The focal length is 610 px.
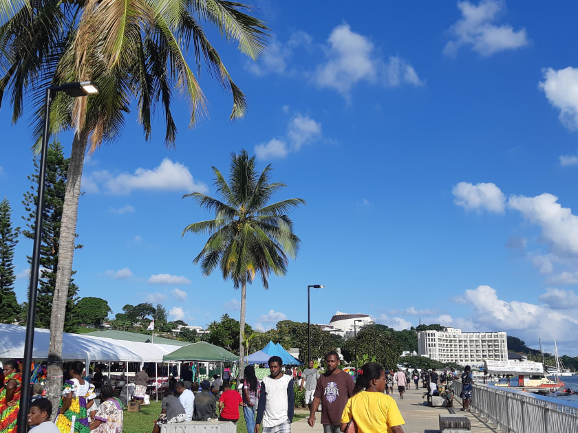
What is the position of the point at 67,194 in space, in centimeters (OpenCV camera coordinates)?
(-434, -42, 1196)

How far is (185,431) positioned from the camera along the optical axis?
8.74 m

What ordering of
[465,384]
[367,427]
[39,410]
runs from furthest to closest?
[465,384]
[39,410]
[367,427]

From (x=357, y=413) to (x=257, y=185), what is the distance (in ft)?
89.4

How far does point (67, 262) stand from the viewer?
37.5 feet

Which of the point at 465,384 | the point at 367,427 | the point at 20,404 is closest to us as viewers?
the point at 367,427

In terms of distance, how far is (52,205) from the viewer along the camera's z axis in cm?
4148

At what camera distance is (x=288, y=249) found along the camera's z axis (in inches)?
1268

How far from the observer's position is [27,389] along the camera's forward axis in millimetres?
7632

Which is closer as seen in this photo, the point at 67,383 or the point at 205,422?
the point at 205,422

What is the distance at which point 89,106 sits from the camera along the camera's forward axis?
38.4ft

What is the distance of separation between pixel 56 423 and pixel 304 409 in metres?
14.6

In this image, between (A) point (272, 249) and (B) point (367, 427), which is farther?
(A) point (272, 249)

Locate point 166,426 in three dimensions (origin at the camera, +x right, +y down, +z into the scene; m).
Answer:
(-1.79, 3.07, 8.89)

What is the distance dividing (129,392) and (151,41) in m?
14.4

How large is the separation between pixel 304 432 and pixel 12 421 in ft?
30.0

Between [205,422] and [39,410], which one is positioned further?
[205,422]

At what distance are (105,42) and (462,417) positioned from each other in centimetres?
1016

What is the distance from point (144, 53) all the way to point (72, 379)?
6.84 m

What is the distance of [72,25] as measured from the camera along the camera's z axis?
13389 mm

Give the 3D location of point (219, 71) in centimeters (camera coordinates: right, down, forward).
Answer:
(-163, -340, 1424)

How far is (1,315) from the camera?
151 ft

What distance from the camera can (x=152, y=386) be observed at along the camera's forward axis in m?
27.4
